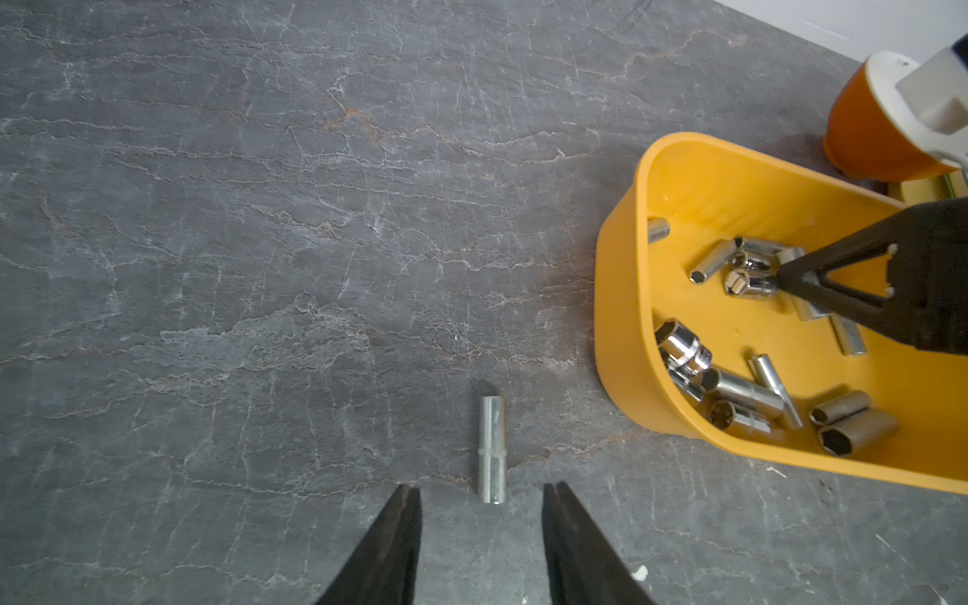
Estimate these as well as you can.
If the slim socket at pixel column 714, row 261 were knocked straight sideways toward the farther of the photo's left and right edges, which edge would it head for, left or right?
A) right
B) left
B
If a hand at the photo's centre reaches for the slim socket at pixel column 714, row 261, does it go left or right?
A) right
B) left
A
